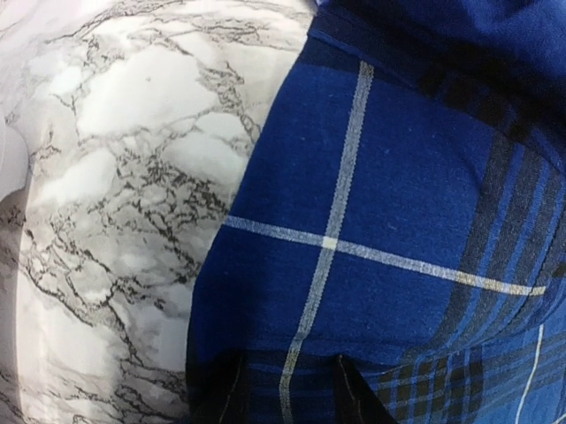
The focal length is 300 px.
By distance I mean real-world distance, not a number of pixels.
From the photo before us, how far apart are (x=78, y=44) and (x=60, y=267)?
10.1 centimetres

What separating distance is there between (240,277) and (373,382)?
6.5cm

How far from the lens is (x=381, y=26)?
4.07 inches

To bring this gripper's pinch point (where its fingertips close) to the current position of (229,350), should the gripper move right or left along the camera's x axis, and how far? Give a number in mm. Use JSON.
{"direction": "left", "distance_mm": 20}

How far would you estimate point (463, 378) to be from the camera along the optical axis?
0.10m

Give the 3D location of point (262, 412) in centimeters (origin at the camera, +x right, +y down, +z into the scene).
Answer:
(-0.9, 6.9, 9.1)

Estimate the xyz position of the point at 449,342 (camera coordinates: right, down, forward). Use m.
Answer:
(0.056, 0.043, 0.087)

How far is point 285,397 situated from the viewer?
9.1cm

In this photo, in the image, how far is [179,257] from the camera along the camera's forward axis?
0.321 ft

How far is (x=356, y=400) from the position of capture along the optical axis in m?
0.07

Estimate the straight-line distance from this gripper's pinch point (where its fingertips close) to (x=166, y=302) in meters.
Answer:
0.05

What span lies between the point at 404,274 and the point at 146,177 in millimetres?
93

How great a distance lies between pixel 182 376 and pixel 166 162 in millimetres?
78

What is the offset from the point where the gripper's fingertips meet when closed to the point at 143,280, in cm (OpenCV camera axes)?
(-5.2, -3.1, 0.2)

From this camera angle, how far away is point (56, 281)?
9.0 cm

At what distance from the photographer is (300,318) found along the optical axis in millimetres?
86

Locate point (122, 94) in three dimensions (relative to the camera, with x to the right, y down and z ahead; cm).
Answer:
(-6.7, -4.9, 10.0)

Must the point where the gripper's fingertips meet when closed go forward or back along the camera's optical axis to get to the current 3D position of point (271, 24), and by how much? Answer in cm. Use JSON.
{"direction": "forward", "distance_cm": 1.8}

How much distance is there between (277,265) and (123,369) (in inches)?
2.87

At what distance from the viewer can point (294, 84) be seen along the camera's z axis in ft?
0.32

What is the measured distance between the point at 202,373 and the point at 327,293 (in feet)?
0.17

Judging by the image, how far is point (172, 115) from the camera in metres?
0.10
